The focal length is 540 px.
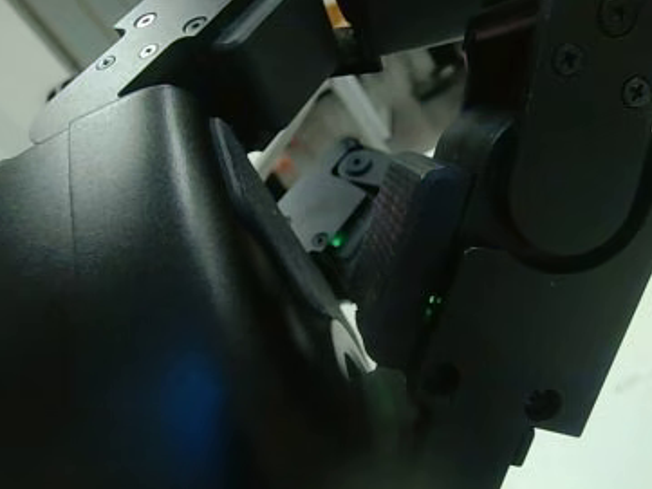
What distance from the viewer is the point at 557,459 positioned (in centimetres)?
21.3

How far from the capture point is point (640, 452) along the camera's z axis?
0.19 meters

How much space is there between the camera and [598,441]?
0.675 feet

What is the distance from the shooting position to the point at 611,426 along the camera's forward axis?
0.681 feet
